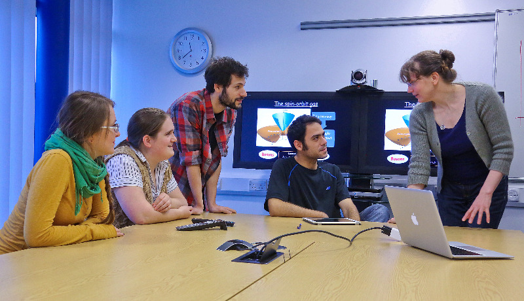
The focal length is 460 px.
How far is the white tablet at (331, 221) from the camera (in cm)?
203.5
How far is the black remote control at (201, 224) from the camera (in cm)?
170.9
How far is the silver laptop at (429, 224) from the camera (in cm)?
135.2
